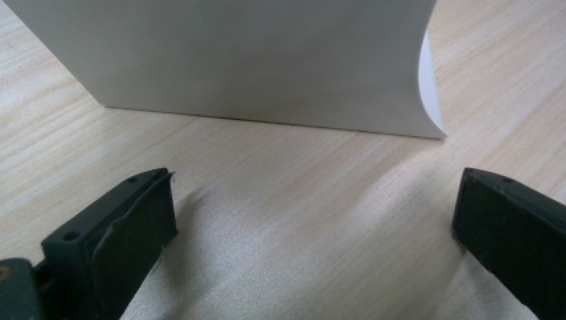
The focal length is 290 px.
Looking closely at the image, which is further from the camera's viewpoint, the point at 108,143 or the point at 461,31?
the point at 461,31

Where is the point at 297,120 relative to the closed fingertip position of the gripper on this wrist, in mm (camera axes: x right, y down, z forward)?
(-4, -23, 3)

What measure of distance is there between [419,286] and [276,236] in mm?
49

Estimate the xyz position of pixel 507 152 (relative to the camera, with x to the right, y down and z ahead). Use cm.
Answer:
(9.0, -0.3, 11.5)

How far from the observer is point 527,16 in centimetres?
14.8

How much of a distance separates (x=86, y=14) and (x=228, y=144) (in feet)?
0.20

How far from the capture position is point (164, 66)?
0.09 m

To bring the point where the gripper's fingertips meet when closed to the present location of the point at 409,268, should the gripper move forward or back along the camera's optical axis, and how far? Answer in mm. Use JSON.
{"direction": "back", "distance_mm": 18}

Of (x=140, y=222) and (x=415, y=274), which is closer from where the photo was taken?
(x=140, y=222)

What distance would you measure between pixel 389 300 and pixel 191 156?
0.09m

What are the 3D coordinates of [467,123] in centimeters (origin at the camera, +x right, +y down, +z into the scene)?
(7.7, -1.6, 12.1)

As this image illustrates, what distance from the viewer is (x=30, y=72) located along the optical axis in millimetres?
132

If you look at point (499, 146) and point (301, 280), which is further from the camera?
point (499, 146)

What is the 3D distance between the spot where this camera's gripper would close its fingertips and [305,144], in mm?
14

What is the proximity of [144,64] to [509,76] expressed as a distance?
15.2 cm

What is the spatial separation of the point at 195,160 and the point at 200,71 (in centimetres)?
3.9

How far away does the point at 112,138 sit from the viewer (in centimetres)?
11.7

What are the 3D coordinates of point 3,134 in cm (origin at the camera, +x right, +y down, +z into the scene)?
(-11.5, -1.1, 11.8)

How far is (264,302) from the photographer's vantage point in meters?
0.09

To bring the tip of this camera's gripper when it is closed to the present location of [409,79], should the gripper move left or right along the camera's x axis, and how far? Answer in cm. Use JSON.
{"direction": "right", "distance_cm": 2.9}

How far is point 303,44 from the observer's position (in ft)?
0.24

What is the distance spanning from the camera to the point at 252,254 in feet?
0.32

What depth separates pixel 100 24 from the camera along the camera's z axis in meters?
0.08

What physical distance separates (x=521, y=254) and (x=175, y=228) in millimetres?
97

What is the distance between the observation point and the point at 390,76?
0.292ft

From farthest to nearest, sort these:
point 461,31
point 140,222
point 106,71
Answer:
point 461,31 > point 106,71 > point 140,222

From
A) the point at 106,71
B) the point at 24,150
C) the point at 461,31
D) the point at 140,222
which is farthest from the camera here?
the point at 461,31
